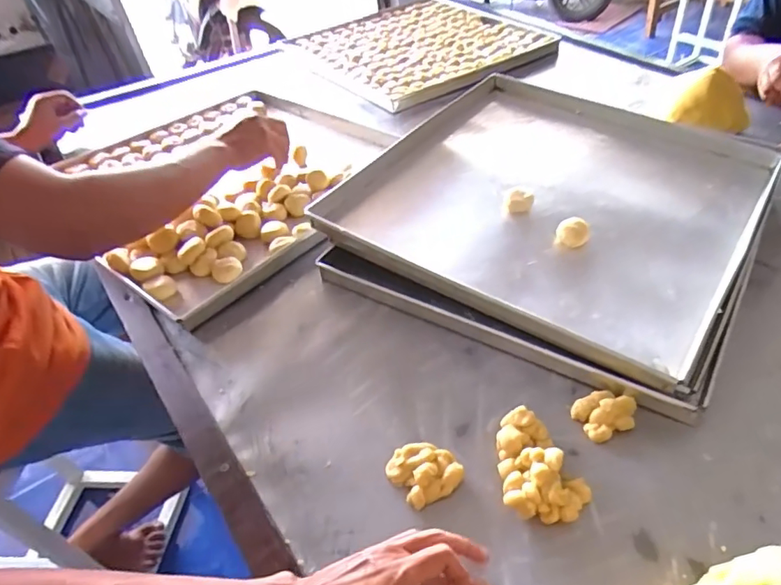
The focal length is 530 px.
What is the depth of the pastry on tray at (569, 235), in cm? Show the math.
Edge pixels: (555, 233), (589, 233)
True size ≈ 4.6 cm
Apparent size = 589 - 555 = 34 px
Distance from the camera = focal length * true size / apparent size = 530 * 4.6 / 34 = 71.7 cm
